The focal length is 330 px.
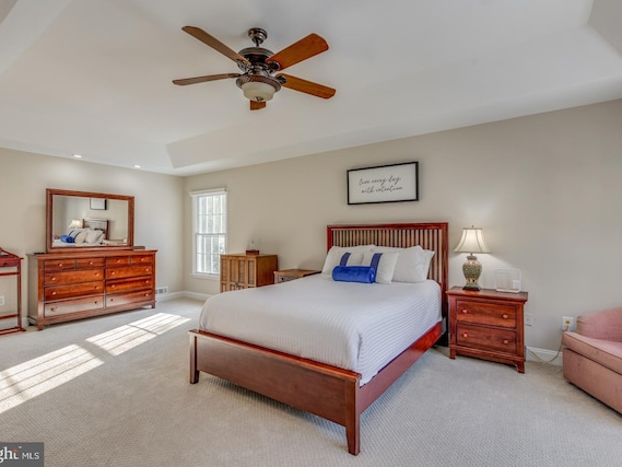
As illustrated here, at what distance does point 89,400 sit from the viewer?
2559 millimetres

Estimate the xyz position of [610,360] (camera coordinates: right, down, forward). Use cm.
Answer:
(211, 89, 230)

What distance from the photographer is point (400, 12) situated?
7.49ft

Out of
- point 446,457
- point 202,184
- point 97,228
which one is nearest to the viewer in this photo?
point 446,457

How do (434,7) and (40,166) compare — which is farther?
(40,166)

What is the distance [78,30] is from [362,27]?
209 cm

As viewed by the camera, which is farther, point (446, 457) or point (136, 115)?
point (136, 115)

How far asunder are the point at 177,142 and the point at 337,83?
3.20 metres

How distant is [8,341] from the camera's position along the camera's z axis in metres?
3.97

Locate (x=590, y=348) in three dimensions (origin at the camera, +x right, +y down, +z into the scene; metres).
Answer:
(2.11, 0.87, 2.46)

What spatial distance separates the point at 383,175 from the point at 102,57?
122 inches

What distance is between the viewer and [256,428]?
218 cm

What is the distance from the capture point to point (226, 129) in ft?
15.7

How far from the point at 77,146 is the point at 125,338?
2.69m

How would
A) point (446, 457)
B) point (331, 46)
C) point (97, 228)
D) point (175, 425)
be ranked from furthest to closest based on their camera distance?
point (97, 228) > point (331, 46) > point (175, 425) > point (446, 457)

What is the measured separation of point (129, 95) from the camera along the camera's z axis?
362 cm

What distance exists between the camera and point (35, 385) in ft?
9.26

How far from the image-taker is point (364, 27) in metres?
2.46

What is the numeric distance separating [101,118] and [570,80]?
5096 millimetres

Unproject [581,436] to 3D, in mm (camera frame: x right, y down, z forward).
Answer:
(1683, 1267, 2036)

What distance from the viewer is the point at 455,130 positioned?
12.2ft

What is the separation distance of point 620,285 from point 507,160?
150 cm

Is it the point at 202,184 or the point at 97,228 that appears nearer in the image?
the point at 97,228
